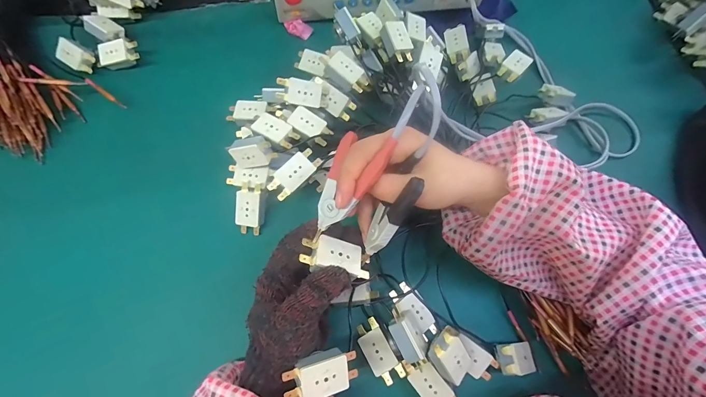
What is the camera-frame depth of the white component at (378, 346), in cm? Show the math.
Opposite edges: (359, 324), (393, 383)
Actual span across the view ≈ 6.5 cm
Span in the image = √((393 − 359)² + (383 − 324)²) = 68 px
Focal length ≈ 320 px
Depth = focal length × actual span / span in the image = 320 × 6.5 / 68 = 30.6 cm
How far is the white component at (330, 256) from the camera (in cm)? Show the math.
Opposite edges: (299, 255), (369, 273)
Actual span across the view ≈ 5.9 cm
Span in the image = √((369 − 299)² + (273 − 255)²) = 72 px
Depth = focal length × actual span / span in the image = 320 × 5.9 / 72 = 26.2 cm
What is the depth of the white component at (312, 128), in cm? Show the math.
Opposite edges: (295, 108), (333, 134)
Actual span across the view ≈ 5.1 cm
Span in the image = √((333 − 295)² + (134 − 108)²) = 46 px
Depth = focal length × actual span / span in the image = 320 × 5.1 / 46 = 35.5 cm
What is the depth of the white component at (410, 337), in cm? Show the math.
Opposite edges: (394, 310), (420, 361)
Actual span across the view ≈ 5.3 cm
Span in the image = √((420 − 394)² + (361 − 310)²) = 57 px
Depth = focal length × actual span / span in the image = 320 × 5.3 / 57 = 29.8 cm
